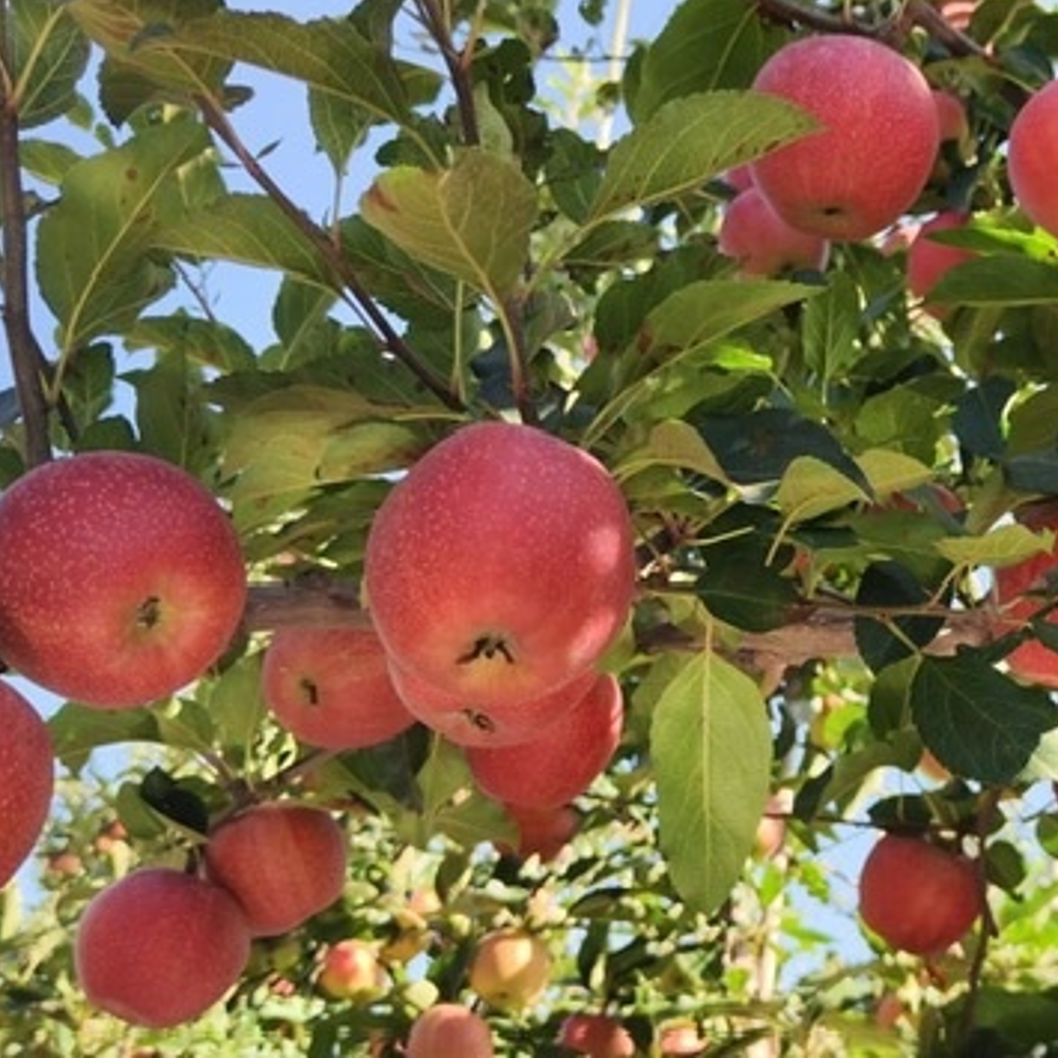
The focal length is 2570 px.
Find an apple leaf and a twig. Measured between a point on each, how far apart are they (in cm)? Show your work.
Apple leaf: pixel (707, 776), depth ≈ 74.2 cm
Twig: pixel (326, 254), depth ≈ 68.8 cm
Offset across the image ≈ 17.5 cm
Depth offset = 74.2 - 68.8 = 5.4 cm
Total distance = sqrt(offset across the image^2 + depth offset^2) = sqrt(17.5^2 + 5.4^2) = 18.3 cm
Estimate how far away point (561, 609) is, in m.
0.654
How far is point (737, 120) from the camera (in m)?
0.650
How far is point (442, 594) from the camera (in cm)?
64.7
